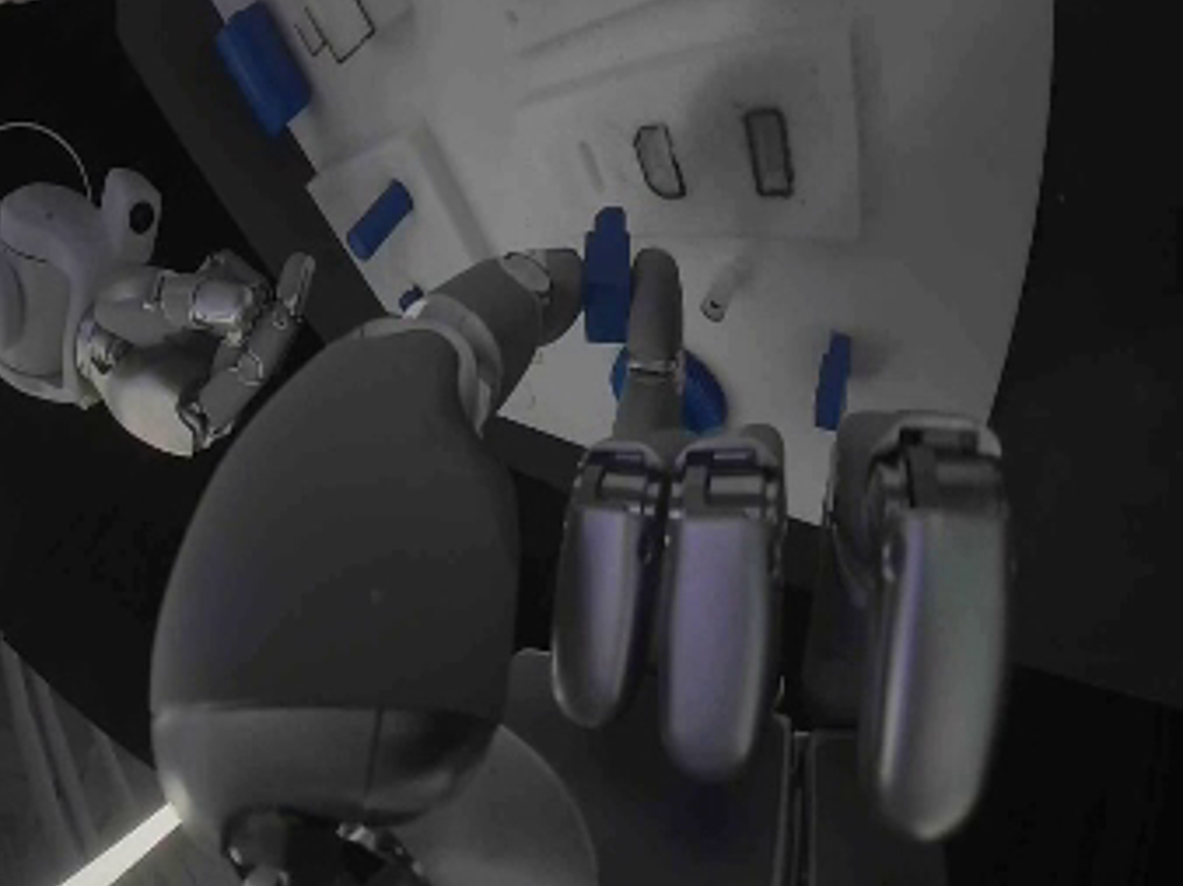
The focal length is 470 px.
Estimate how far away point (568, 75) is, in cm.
15.1
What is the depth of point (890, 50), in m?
0.088
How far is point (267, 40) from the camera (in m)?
0.208
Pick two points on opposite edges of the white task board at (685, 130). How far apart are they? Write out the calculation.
Actual size ≈ 5.1 cm
Opposite edges: (680, 53), (692, 235)
Apparent size = √((692 - 680)² + (235 - 53)²) = 182 px
